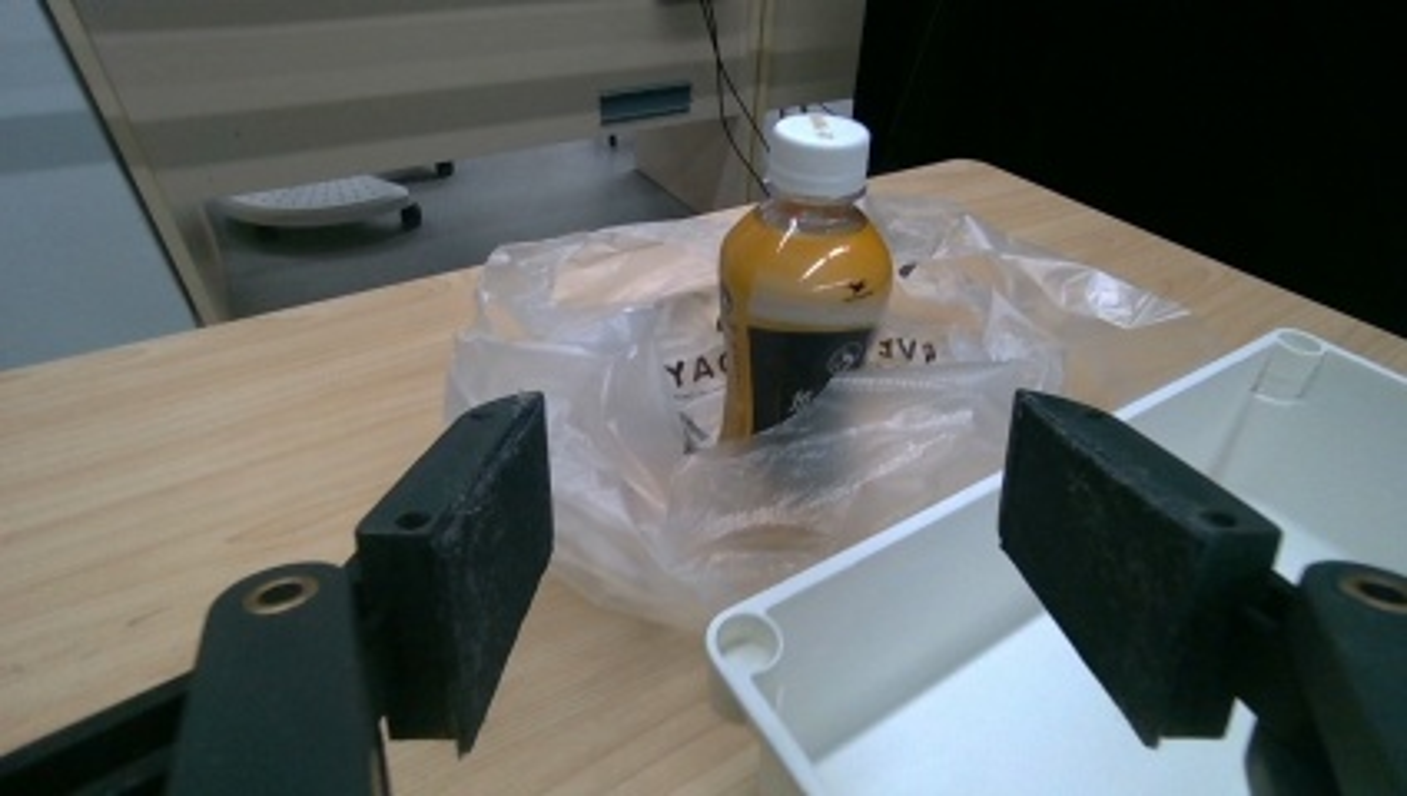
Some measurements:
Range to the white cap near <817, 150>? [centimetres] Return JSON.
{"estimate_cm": 21}
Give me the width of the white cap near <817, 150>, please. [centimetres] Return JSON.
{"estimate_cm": 3}
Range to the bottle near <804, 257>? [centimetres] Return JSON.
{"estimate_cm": 22}
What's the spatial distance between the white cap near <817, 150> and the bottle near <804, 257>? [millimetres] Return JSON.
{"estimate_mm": 31}
